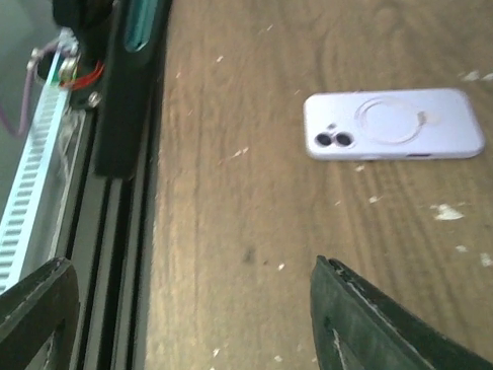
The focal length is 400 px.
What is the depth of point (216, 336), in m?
0.311
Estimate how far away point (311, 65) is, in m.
0.454
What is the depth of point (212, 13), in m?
0.543
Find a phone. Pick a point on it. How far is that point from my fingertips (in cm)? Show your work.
Where the fingertips would meet: at (194, 282), depth ≈ 9.5 cm
Phone: at (409, 124), depth ≈ 37.2 cm
Ahead = object depth - fingertip depth = 37.2 - 9.5 = 27.7 cm
Right of the fingertips ≈ 20.8 cm
Down from the fingertips ≈ -4.9 cm
Distance = √(ahead² + right² + down²) = √(27.7² + 20.8² + (-4.9)²) = 35.0 cm
